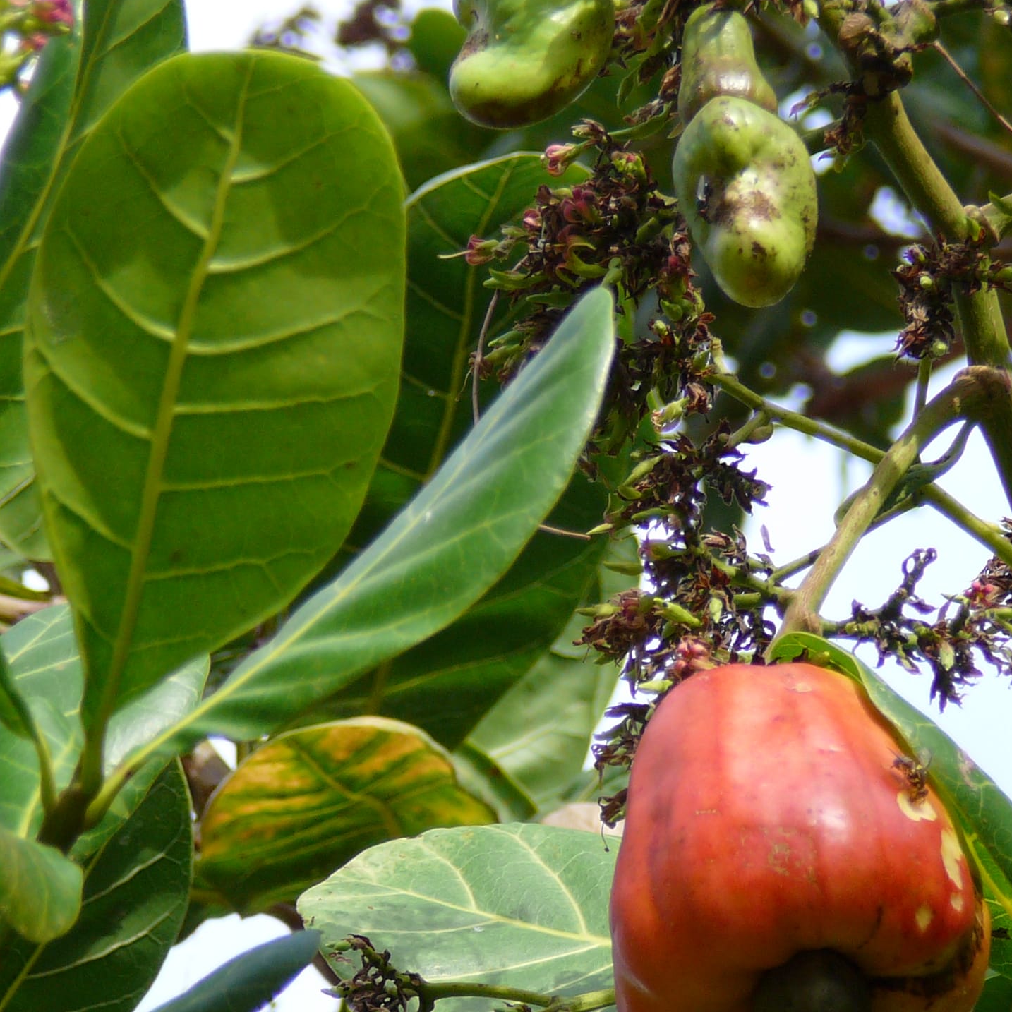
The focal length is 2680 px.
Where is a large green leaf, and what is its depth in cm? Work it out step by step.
Location: (209, 351)
Endpoints: (101, 720), (269, 53)
Size in pixels = sqrt((269 - 101)**2 + (720 - 53)**2) = 688 px
Real size ~ 10.6 cm
Depth = focal length * real size / size in pixels = 2680 * 10.6 / 688 = 41.3 cm
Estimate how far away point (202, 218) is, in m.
0.41
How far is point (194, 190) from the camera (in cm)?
40.9
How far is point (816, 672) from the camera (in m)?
0.45
